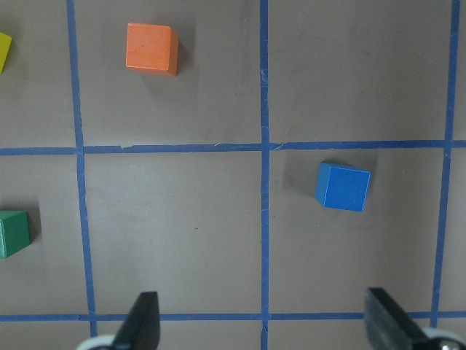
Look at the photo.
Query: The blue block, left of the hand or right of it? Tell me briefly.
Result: Hmm, right.
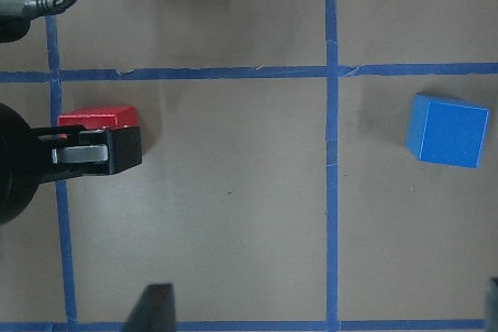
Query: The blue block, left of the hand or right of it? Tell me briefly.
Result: Hmm, right.
